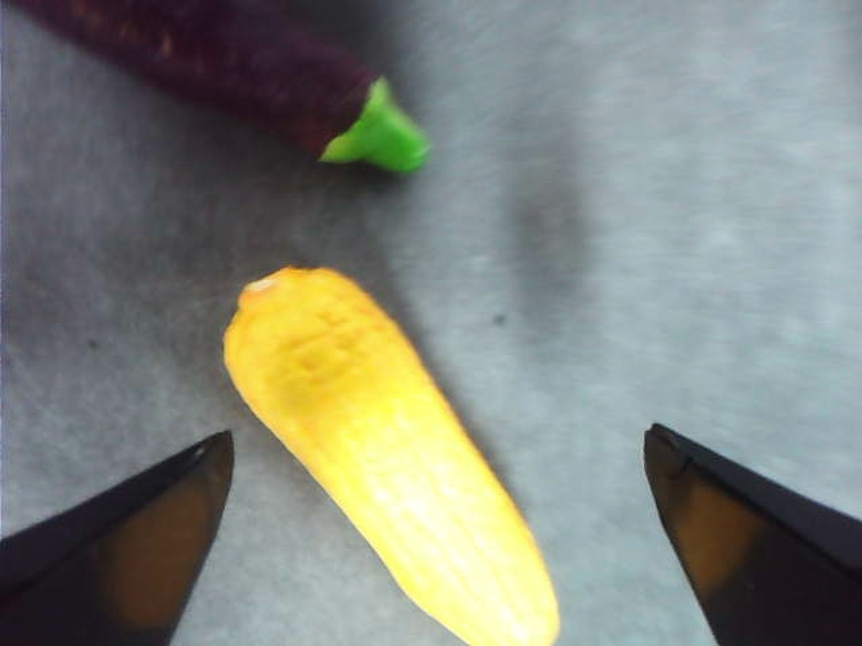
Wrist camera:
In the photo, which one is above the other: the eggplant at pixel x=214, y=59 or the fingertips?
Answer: the eggplant at pixel x=214, y=59
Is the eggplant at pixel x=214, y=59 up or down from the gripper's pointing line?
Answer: up
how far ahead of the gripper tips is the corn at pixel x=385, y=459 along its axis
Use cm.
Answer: 1.7cm
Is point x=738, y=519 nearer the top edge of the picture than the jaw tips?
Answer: no
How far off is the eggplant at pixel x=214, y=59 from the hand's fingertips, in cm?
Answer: 11.1cm
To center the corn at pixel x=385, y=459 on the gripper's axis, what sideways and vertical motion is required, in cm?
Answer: left by 1.4cm / down by 1.4cm
